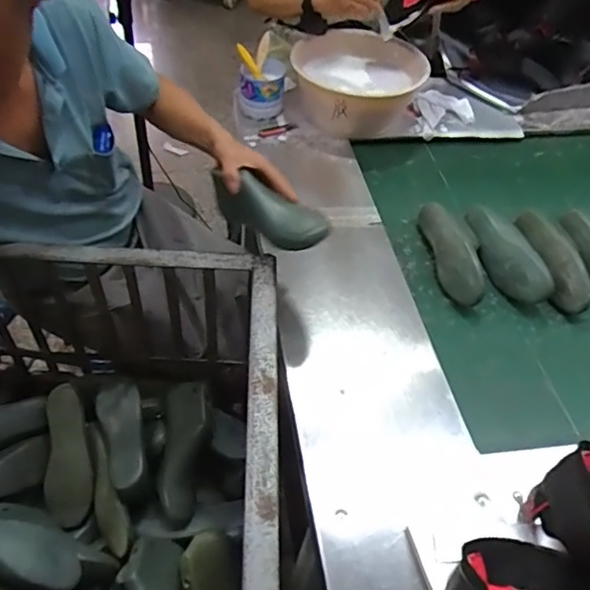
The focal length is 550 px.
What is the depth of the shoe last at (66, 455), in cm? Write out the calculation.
Endpoints: (68, 383), (68, 528)
Physical span ≈ 27.0 cm
Span in the image = 528 − 383 = 145 px
Depth = focal length × physical span / span in the image = 550 × 27.0 / 145 = 102.4 cm
